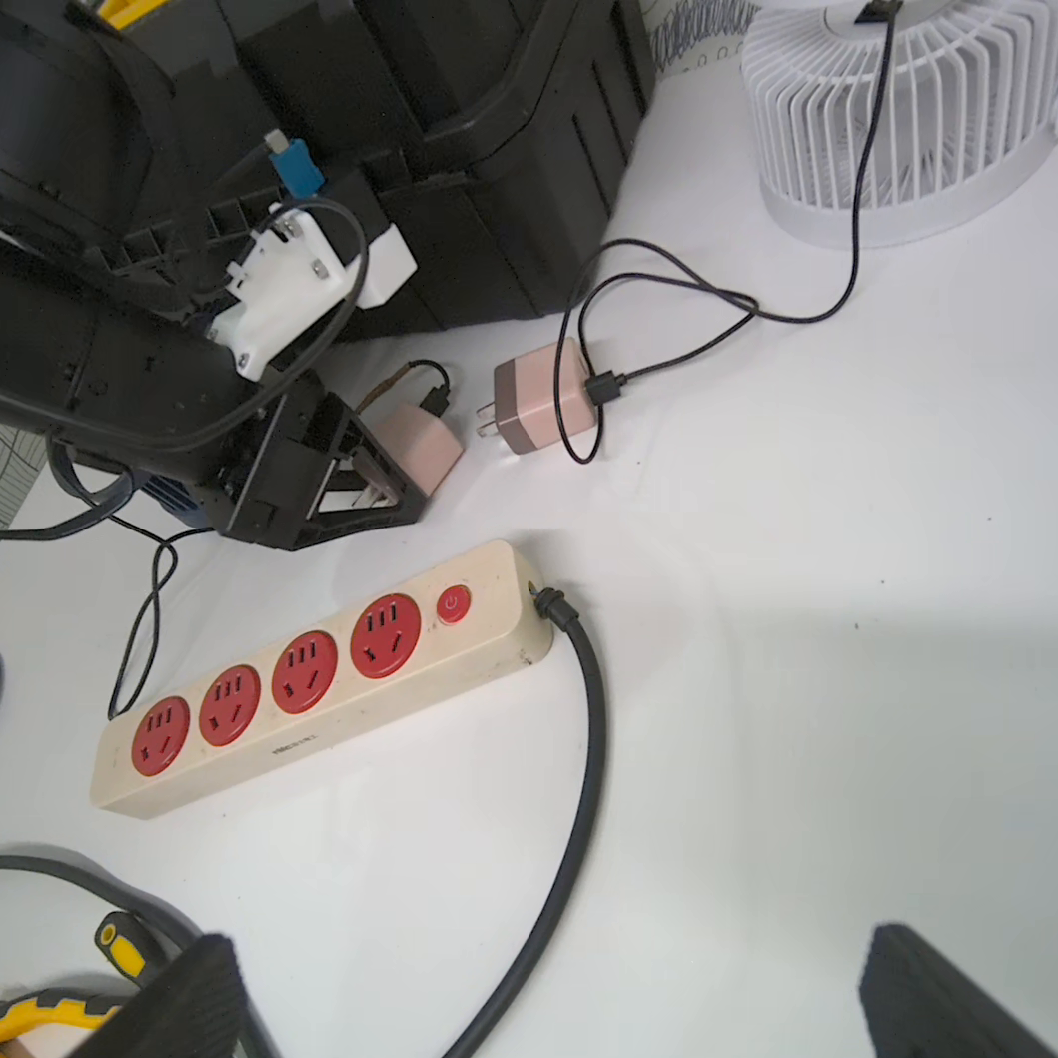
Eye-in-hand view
<question>Planning a pinch grasp on the cream power strip at (323, 679): how wide is it? Answer in a sentence.</question>
<answer>The real width of the cream power strip at (323, 679) is roughly 52 mm.</answer>
<question>Depth estimate for the cream power strip at (323, 679), please. Answer in a sentence.</question>
<answer>The camera is separated from the cream power strip at (323, 679) by 303 mm.</answer>
<question>What is the distance between the white desk fan at (915, 115) and the pink plug adapter at (422, 451), measured point to point? Answer in a sentence.</question>
<answer>The white desk fan at (915, 115) and the pink plug adapter at (422, 451) sit about 258 mm from each other.</answer>
<question>How far away from the viewer does the white desk fan at (915, 115) sit? Answer in a sentence.</question>
<answer>From the viewpoint of this photo, the white desk fan at (915, 115) is 268 mm away.</answer>
<question>Report the depth value at the pink plug adapter at (422, 451). Answer in a sentence.</question>
<answer>Along the camera's viewing axis, the pink plug adapter at (422, 451) is 361 mm out.</answer>
